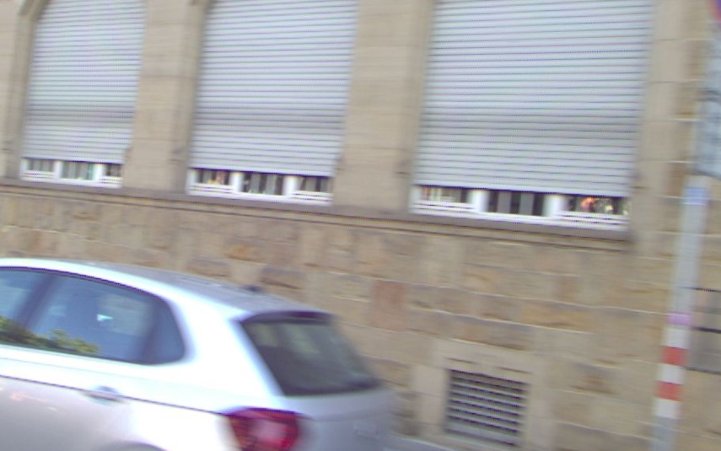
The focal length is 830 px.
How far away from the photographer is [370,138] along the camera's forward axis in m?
8.09

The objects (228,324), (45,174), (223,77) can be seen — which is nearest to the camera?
(228,324)

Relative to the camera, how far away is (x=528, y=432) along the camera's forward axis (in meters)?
7.31

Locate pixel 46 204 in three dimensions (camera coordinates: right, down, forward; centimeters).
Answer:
(-378, -26, 963)

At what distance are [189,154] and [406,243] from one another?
280cm

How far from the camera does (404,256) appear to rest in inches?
309

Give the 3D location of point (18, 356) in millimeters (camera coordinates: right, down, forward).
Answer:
(-1630, 599, 3757)

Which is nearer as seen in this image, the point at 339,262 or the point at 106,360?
the point at 106,360

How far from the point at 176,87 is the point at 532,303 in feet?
14.4

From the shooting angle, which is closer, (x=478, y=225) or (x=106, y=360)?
(x=106, y=360)

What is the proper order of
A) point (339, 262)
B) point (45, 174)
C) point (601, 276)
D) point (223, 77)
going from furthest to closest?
point (45, 174)
point (223, 77)
point (339, 262)
point (601, 276)

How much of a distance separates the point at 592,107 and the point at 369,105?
1.96 meters

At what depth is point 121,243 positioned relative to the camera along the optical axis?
9154mm

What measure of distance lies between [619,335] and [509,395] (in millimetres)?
1041

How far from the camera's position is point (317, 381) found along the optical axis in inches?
151

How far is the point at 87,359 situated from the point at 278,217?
451 cm

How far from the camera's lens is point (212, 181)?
9.21m

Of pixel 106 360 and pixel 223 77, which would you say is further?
pixel 223 77

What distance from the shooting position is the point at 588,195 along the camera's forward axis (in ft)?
24.9

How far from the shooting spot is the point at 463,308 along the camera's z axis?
7619 mm

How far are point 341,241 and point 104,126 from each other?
3586 mm

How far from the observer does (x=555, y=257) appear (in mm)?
7367

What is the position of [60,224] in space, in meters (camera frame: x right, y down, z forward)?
(-3.57, -0.01, 9.51)
